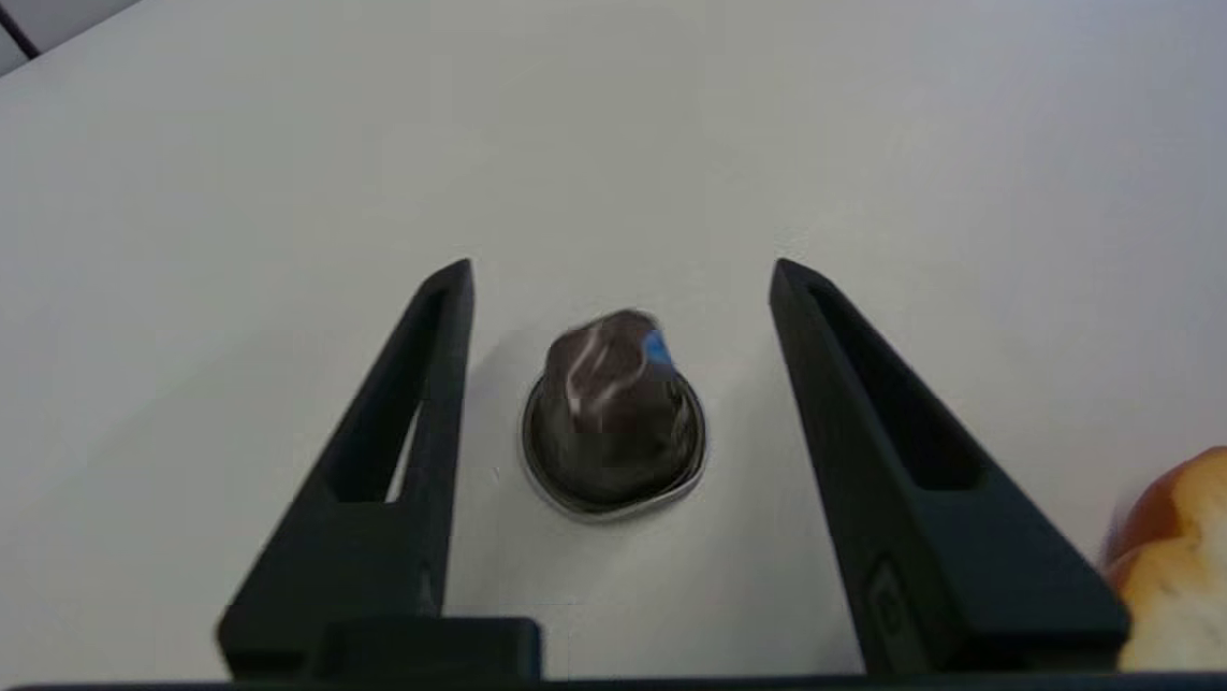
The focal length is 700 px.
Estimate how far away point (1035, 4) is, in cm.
22.0
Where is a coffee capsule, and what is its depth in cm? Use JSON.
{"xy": [615, 414], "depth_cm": 12.0}
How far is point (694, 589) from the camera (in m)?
0.125
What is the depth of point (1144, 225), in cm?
16.7
